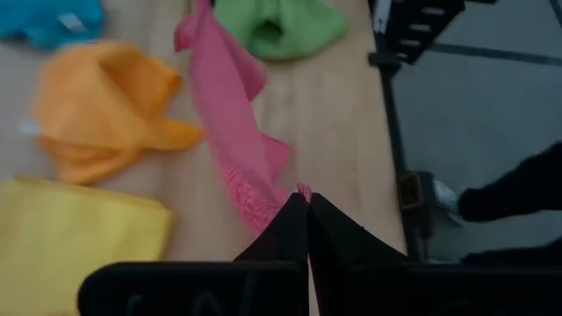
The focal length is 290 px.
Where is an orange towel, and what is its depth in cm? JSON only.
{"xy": [108, 88], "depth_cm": 32.8}
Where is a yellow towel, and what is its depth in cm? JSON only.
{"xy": [75, 228], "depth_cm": 32.2}
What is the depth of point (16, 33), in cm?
41.1
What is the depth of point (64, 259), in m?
0.31
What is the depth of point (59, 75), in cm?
35.3
